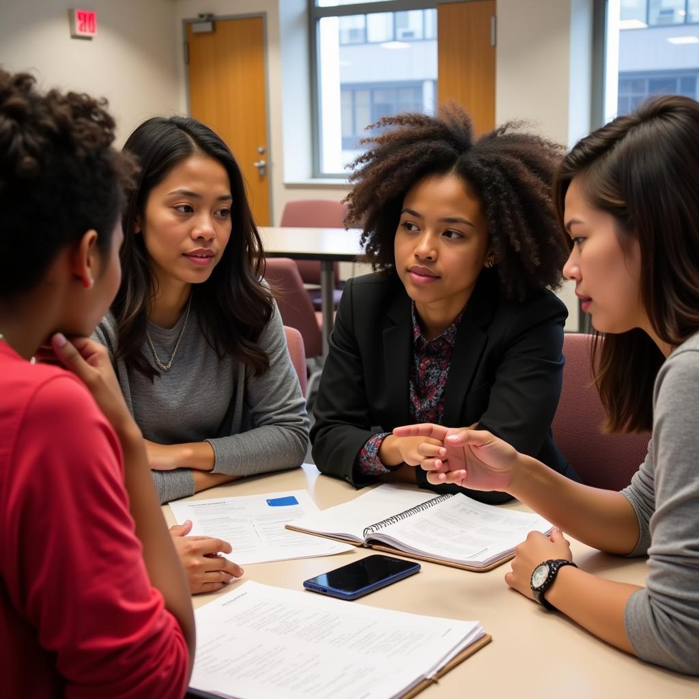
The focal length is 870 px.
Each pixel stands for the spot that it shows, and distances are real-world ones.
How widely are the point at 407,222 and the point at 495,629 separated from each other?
1.00 m

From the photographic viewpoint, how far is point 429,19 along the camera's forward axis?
7117 millimetres

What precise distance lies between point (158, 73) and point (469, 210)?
6.71 metres

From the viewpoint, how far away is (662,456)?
104cm

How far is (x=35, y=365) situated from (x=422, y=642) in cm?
61

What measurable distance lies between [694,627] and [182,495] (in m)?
1.01

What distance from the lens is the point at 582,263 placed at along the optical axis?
1.24 metres

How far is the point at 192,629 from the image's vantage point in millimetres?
904

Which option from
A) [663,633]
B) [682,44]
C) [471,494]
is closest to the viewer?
[663,633]

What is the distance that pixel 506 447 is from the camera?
1412 millimetres

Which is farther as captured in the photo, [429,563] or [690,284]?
[429,563]

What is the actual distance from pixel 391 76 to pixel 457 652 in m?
6.96

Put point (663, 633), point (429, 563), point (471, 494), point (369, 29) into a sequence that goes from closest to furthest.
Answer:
point (663, 633) < point (429, 563) < point (471, 494) < point (369, 29)

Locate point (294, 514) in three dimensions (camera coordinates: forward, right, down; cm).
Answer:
(162, -10, 31)

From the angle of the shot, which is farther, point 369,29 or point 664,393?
point 369,29

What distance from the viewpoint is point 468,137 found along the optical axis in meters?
1.96

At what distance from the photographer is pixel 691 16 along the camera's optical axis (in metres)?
5.89

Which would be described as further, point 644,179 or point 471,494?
point 471,494

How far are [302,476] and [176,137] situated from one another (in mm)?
776

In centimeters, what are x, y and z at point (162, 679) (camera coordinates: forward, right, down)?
(81, -18, 31)

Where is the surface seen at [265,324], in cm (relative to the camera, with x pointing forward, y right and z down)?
(199, -19, -6)

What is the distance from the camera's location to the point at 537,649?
1.11 m

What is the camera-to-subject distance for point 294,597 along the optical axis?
1247 millimetres
